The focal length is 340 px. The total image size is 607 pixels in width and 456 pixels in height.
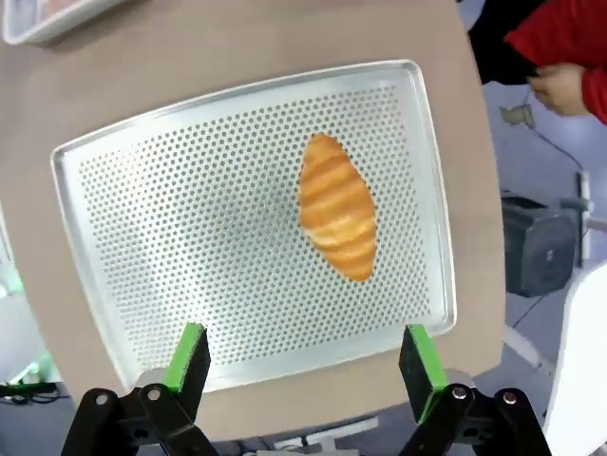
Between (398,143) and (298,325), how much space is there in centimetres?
22.1

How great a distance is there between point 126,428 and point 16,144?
39.9 centimetres

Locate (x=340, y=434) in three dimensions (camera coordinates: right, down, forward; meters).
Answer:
(0.174, 0.975, 1.421)

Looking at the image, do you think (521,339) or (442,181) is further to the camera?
(521,339)

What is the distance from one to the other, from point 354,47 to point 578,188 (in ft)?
5.560

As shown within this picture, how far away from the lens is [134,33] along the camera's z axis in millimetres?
298

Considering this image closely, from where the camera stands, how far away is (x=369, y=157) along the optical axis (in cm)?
34.3

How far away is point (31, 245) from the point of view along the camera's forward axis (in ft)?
1.056

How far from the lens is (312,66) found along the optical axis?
0.323 m

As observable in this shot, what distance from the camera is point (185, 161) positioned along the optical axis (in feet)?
1.070

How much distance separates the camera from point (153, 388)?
0.296 feet

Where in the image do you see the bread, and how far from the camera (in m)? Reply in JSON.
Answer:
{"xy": [337, 218], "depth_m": 0.302}

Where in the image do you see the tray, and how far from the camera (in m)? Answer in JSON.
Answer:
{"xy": [191, 210], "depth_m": 0.334}

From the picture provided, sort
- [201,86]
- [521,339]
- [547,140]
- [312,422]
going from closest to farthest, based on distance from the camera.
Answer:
[201,86] → [312,422] → [521,339] → [547,140]

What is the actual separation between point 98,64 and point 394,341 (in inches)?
18.06

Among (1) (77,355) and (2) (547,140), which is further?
(2) (547,140)

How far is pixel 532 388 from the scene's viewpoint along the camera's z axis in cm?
154.5

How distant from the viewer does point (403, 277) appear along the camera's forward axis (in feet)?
1.206

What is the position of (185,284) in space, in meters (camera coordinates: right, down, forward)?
(-0.124, 0.059, 0.346)
